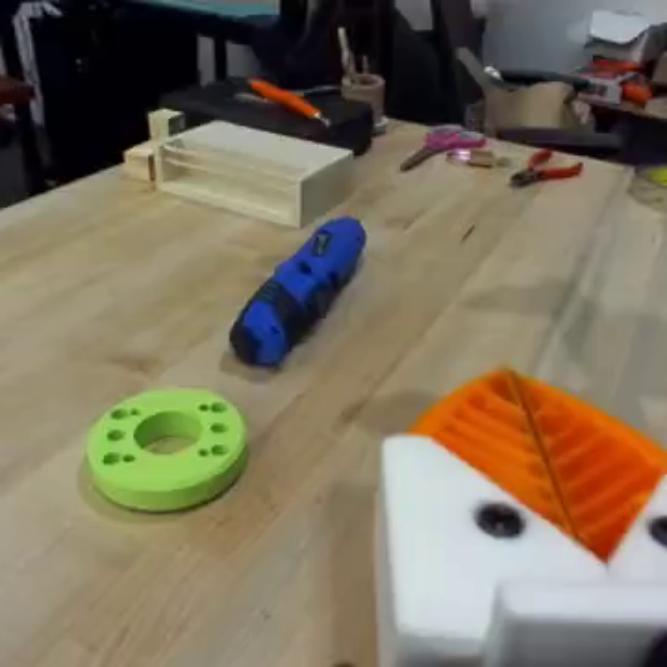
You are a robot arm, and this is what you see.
required jaw opening for the blue screwdriver: 5.3 centimetres
the pale wooden box span: 21.0 centimetres
nearest pick (the blue screwdriver, the lime-green disc): The lime-green disc
